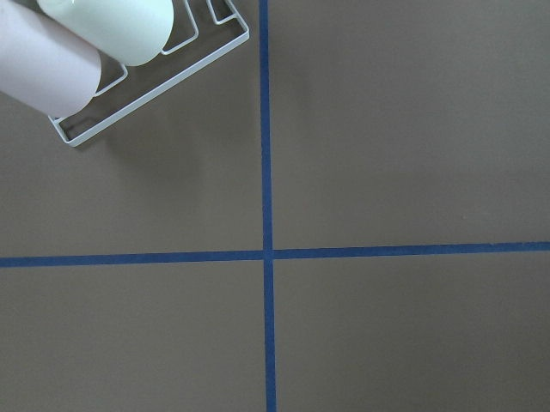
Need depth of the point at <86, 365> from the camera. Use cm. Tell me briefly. 39.6 centimeters.
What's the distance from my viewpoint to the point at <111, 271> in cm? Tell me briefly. Somewhere near 40.8 centimeters.
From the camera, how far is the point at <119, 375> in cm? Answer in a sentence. That's 39.5 centimeters.
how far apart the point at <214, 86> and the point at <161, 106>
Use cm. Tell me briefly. 6.2 centimeters
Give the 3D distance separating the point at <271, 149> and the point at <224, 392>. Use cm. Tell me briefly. Somewhere around 25.1 centimeters.
